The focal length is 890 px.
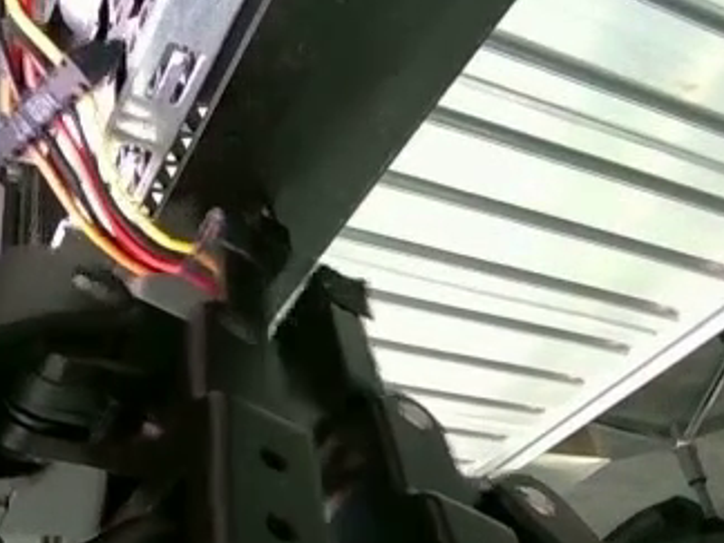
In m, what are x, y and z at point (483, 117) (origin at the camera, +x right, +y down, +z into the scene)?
(0.051, -0.066, 0.405)

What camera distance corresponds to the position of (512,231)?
0.472 meters

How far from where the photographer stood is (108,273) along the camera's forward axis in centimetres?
11.5

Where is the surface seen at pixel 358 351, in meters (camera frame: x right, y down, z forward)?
(-0.001, 0.012, 0.137)

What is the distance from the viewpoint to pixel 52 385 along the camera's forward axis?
0.101m

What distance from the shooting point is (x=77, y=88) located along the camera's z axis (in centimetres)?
13.3

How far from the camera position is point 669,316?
0.566 meters

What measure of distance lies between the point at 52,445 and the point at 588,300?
0.465 m

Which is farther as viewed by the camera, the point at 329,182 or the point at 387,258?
the point at 387,258

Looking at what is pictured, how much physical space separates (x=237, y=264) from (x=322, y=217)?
0.037 m

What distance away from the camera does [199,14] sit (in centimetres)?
13.5

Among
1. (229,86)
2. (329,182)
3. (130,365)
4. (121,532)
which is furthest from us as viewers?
(329,182)

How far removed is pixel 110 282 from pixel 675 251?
0.448 meters

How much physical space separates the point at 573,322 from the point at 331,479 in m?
0.452

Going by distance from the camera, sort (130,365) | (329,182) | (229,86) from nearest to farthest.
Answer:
(130,365)
(229,86)
(329,182)

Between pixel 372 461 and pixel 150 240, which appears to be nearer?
pixel 372 461

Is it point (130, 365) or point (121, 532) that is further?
point (130, 365)

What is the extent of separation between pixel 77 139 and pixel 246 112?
0.028 metres

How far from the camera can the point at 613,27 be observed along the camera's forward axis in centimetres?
38.0

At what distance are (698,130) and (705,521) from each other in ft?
6.363

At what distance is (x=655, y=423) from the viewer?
2.330 m

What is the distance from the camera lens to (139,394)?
110mm

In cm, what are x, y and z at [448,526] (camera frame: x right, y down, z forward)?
(0.9, 2.8, 9.7)
